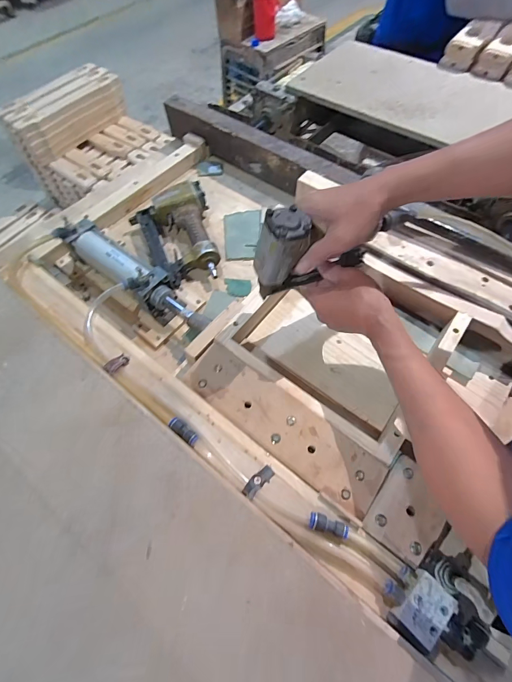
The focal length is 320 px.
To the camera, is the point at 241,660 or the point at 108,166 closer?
the point at 241,660

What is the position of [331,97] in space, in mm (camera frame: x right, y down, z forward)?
(165, -534, 709)

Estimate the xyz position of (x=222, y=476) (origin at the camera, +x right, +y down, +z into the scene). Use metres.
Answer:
(-0.039, 0.155, 0.372)

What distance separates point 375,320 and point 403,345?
0.137 ft

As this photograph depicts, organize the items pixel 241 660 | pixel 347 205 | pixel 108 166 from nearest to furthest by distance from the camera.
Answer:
pixel 241 660 < pixel 347 205 < pixel 108 166

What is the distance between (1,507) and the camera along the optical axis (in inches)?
11.83

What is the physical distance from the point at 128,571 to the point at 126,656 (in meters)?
0.055

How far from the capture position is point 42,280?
1.692 ft

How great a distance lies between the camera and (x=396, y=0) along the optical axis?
961 millimetres

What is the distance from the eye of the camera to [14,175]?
1898 mm

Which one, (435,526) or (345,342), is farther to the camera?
(345,342)

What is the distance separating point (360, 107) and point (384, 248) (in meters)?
0.368

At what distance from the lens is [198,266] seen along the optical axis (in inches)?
24.30

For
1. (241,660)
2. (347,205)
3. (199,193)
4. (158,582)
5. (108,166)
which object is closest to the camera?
(241,660)

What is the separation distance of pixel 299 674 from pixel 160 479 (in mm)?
185

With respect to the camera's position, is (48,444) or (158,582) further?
(48,444)

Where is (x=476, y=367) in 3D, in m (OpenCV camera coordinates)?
(0.341, 0.041, 0.501)

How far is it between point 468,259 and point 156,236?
563 millimetres

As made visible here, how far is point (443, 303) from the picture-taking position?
511mm

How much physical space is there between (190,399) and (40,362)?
17.7 cm

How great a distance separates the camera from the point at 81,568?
0.280 metres

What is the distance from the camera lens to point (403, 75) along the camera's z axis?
0.750m

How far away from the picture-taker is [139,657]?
0.250 metres
